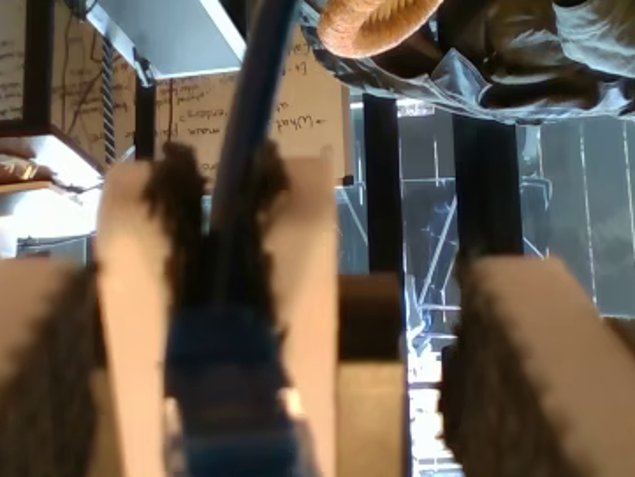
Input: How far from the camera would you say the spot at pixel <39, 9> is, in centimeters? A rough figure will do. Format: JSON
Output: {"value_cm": 161}
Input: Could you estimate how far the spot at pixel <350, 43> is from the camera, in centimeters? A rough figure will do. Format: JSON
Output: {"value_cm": 129}
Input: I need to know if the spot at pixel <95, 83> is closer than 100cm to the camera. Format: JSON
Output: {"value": false}
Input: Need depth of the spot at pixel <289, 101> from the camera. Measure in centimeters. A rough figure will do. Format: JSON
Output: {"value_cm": 212}
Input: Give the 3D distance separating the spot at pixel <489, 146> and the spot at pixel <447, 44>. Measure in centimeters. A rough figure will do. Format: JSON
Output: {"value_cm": 59}
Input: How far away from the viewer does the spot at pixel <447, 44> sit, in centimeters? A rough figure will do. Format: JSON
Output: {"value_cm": 178}
